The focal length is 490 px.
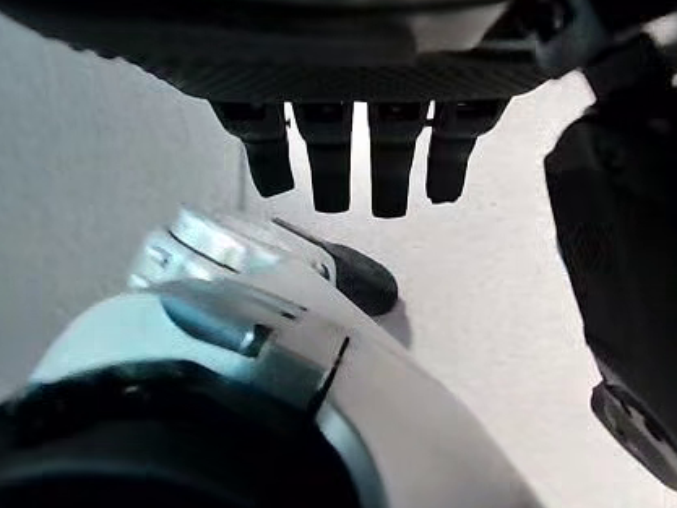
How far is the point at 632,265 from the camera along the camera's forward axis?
0.337 feet

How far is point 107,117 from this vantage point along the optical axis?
0.576 m

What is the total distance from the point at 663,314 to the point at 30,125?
0.655 meters

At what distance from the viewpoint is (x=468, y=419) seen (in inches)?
5.96

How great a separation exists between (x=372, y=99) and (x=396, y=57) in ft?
0.054

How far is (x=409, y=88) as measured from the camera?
73 millimetres

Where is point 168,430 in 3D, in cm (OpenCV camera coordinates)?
(-3.8, 4.0, 11.4)

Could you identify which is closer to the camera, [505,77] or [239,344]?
[505,77]

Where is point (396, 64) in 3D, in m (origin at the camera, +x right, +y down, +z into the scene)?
(0.008, -0.025, 0.064)

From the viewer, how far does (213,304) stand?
14.8 centimetres

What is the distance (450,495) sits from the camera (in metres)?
0.103

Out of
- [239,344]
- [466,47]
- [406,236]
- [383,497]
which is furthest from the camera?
[406,236]

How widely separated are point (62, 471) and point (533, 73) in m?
0.111

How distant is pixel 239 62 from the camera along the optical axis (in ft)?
0.212

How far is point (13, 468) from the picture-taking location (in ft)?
0.333

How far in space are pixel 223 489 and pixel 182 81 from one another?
77 millimetres

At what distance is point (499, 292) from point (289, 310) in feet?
1.545

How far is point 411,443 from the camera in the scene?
11.1 cm

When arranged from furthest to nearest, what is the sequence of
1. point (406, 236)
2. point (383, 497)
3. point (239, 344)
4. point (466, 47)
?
1. point (406, 236)
2. point (239, 344)
3. point (383, 497)
4. point (466, 47)

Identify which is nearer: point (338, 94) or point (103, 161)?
point (338, 94)

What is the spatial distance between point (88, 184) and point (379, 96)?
0.583 meters

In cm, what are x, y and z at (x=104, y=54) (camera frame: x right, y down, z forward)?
(-2.9, -2.5, 6.5)

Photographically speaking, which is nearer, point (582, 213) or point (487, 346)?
point (582, 213)
